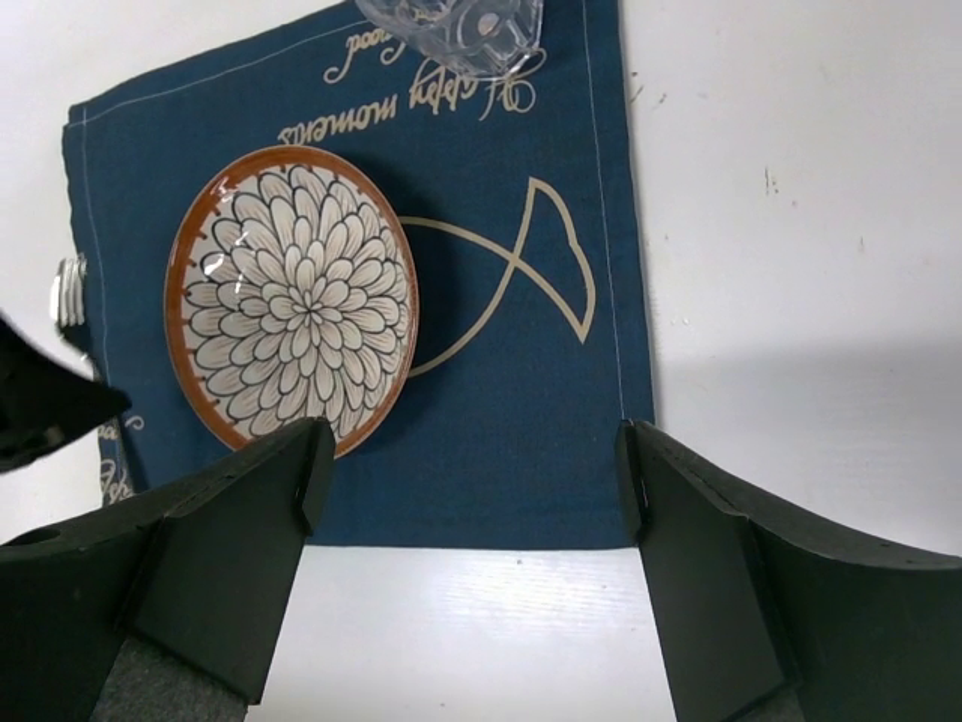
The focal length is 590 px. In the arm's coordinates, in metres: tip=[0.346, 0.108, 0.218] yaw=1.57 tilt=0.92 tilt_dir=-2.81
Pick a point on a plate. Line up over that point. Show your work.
Plate: at (292, 289)
Going straight down, the gripper lands at: (627, 383)
Error right in the picture: about -0.228 m
Error up in the picture: about 0.060 m
Picture right, in the arm's axes = (cos(yaw), sin(yaw)) = (cos(1.57), sin(1.57)) = (0.001, 1.000)
Picture up, in the arm's axes = (-sin(yaw), cos(yaw)) = (-1.000, 0.001)
Move = error right * picture right + error up * picture up = -0.228 * (0.001, 1.000) + 0.060 * (-1.000, 0.001) = (-0.060, -0.228) m
Goal = tip + move = (0.346, 0.108) + (-0.060, -0.228) = (0.286, -0.120) m
Distance to move = sqrt((-0.060)^2 + (-0.228)^2) = 0.236 m
Lined up before moving (within 0.02 m)? 0.236 >= 0.02, so no
